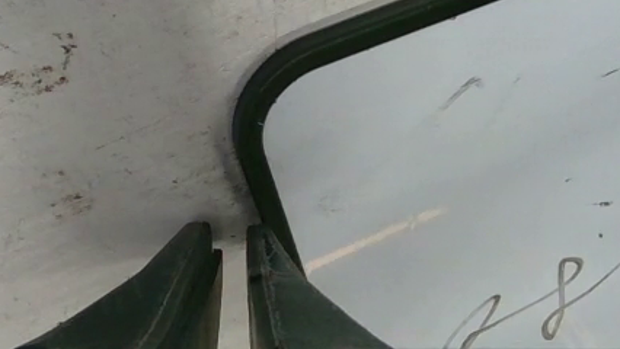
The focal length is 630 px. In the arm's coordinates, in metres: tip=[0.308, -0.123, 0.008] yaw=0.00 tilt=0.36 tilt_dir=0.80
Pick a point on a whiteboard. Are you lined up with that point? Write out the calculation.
Whiteboard: at (499, 154)
Where the gripper would land: (225, 226)
Gap right in the image ≈ 0.069 m
Gap up in the image ≈ 0.012 m
Image right, in the arm's axes = (cos(yaw), sin(yaw)) = (cos(0.00), sin(0.00)) = (1.000, 0.000)
Image up, in the arm's axes = (-sin(yaw), cos(yaw)) = (0.000, 1.000)
Move = gap right × image right + gap up × image up = 0.069 × (1.000, 0.000) + 0.012 × (0.000, 1.000) = (0.069, 0.012) m
Target = tip + move = (0.308, -0.123) + (0.069, 0.012) = (0.377, -0.111) m
Distance to move = √(0.069² + 0.012²) = 0.070 m
Lined up (within 0.02 m)? 0.070 ≥ 0.02, so no
